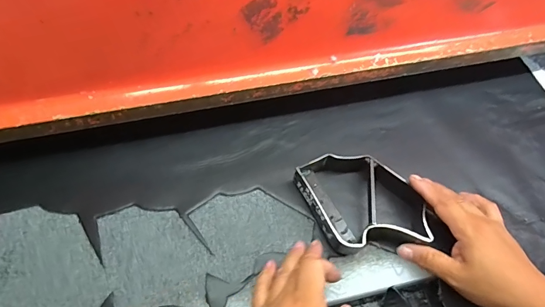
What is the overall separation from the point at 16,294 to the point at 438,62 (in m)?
0.539

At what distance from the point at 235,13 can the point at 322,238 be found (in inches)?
9.84

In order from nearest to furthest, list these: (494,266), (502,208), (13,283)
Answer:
(494,266), (13,283), (502,208)

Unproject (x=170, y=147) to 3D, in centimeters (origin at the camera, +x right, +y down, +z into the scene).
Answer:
(-13.1, -0.7, 46.8)

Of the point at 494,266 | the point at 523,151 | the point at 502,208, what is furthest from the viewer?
the point at 523,151

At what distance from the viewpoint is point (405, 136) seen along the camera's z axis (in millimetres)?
468

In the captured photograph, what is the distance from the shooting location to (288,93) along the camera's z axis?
1.438 ft

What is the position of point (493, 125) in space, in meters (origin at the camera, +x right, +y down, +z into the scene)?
(0.296, -0.038, 0.487)

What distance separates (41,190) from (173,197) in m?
0.161

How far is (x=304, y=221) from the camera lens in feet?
1.347

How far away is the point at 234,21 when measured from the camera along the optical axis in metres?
0.364

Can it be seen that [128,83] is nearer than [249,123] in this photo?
Yes

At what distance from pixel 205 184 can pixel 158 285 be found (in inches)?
4.72

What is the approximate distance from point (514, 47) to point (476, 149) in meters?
0.143

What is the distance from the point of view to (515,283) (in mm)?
324

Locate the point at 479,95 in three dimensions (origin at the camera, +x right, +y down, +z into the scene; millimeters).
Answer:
(291, -82, 513)

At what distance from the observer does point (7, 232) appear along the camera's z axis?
15.39 inches

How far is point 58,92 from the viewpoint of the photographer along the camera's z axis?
391 mm

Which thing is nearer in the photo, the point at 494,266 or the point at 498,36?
the point at 494,266

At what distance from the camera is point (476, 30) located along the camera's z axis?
0.645 meters

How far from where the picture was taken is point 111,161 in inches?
18.25

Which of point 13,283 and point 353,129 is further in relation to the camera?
point 353,129

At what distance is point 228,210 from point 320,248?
0.112 metres
